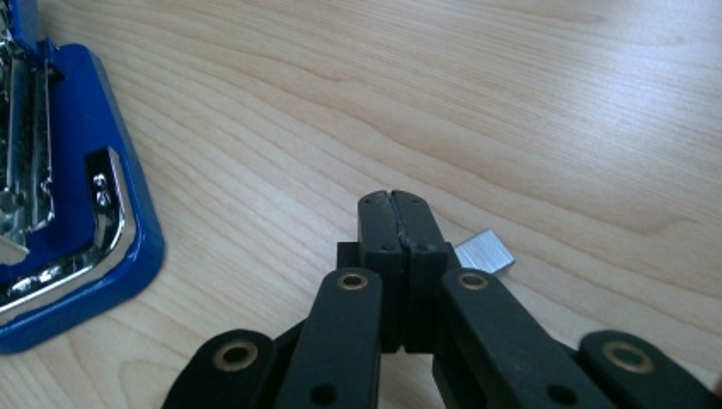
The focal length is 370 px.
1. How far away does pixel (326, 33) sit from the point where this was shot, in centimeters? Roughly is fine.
I'd estimate 18 cm.
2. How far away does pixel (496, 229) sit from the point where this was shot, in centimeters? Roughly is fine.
I'd estimate 12 cm.
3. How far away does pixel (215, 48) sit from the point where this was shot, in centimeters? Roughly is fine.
I'd estimate 18 cm.
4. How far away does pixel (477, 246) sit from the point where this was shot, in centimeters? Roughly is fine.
I'd estimate 11 cm.
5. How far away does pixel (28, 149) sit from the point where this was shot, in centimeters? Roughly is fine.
I'd estimate 12 cm.
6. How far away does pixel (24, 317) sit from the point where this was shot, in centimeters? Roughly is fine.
I'd estimate 10 cm.
